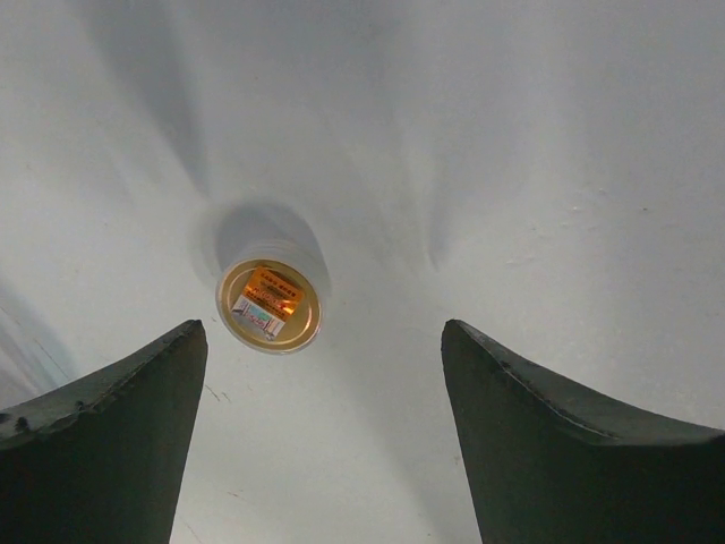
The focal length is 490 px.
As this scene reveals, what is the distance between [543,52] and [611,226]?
55 mm

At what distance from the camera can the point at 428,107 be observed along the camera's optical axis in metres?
0.144

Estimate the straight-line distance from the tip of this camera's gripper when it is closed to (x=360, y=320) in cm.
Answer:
3.2

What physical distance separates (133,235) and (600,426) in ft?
0.542

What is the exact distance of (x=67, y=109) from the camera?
0.527 feet

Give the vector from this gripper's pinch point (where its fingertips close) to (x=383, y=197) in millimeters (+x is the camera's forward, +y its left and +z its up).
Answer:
(9, -18, 42)

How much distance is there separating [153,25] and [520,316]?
0.151m

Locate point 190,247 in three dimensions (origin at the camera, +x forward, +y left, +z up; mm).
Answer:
(177, 64, 9)

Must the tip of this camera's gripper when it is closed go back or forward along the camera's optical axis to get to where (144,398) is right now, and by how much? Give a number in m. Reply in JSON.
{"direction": "back", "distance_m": 0.053}

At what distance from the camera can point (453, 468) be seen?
20.3 cm

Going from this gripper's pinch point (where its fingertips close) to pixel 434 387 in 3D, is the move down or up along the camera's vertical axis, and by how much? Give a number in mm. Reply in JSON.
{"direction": "down", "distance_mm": 26}

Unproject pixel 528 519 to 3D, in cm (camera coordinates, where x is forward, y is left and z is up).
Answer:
(8.9, -3.0, -4.5)

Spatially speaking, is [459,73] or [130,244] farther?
[130,244]

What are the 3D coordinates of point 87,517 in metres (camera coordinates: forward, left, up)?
(0.073, 0.044, -0.039)

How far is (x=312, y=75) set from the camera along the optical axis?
0.145m

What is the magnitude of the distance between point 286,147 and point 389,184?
3.5 cm

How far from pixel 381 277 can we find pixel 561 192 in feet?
0.204

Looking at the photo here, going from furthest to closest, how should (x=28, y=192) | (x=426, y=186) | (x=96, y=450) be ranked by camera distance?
1. (x=28, y=192)
2. (x=426, y=186)
3. (x=96, y=450)

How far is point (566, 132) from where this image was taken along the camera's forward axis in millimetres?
142

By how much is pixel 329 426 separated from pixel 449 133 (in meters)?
0.127

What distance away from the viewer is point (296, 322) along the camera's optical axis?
166mm

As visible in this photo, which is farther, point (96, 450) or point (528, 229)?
point (528, 229)

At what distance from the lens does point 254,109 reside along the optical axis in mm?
152

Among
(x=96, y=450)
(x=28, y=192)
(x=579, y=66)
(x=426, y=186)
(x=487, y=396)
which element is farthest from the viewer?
(x=28, y=192)

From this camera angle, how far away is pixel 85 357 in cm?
21.0

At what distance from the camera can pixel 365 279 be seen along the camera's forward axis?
0.564ft
